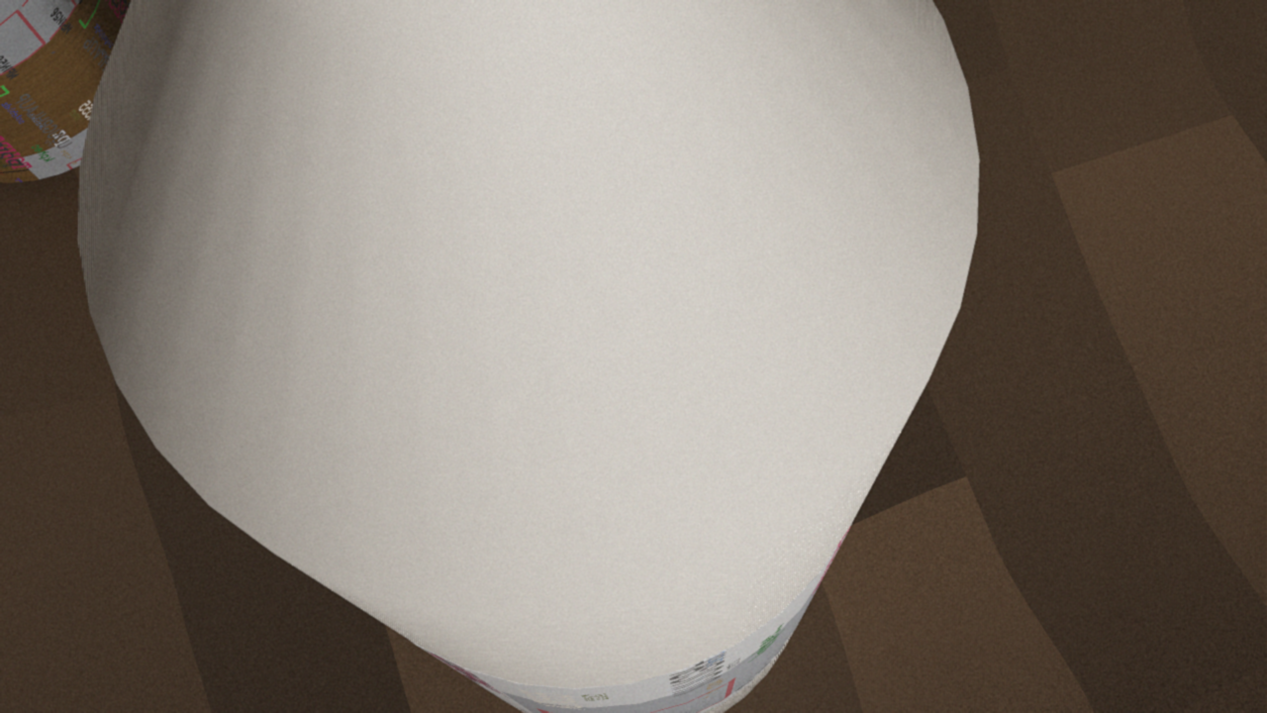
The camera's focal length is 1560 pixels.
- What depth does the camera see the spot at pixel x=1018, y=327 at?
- About 38.8 cm.
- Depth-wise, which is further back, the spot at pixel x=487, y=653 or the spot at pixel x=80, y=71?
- The spot at pixel x=80, y=71.
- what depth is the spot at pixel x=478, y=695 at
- About 36.7 cm.
